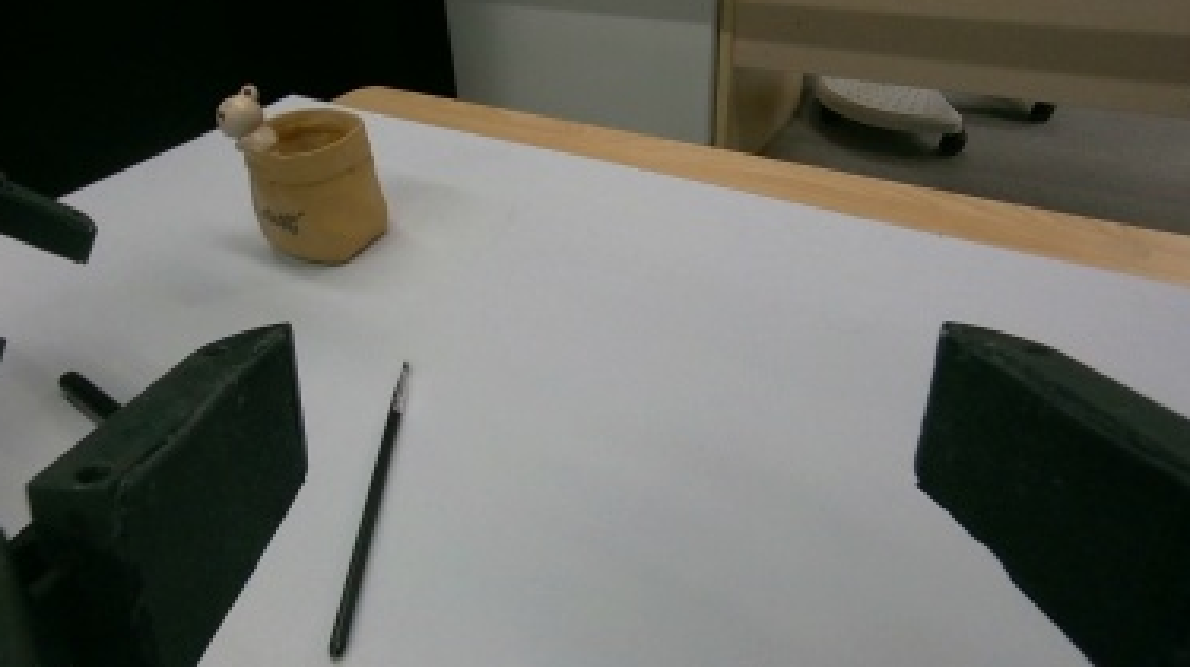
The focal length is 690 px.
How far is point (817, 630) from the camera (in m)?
0.23
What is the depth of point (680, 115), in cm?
160.3
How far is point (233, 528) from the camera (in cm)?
7.5
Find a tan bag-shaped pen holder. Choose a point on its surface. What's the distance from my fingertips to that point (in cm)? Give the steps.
Where the fingertips would meet: pixel (602, 348), depth ≈ 11.2 cm
Tan bag-shaped pen holder: pixel (318, 198), depth ≈ 40.9 cm
Ahead = object depth - fingertip depth = 40.9 - 11.2 = 29.7 cm
Right of the fingertips ≈ -14.5 cm
Down from the fingertips ≈ -7.1 cm
Distance = √(ahead² + right² + down²) = √(29.7² + (-14.5)² + (-7.1)²) = 33.8 cm
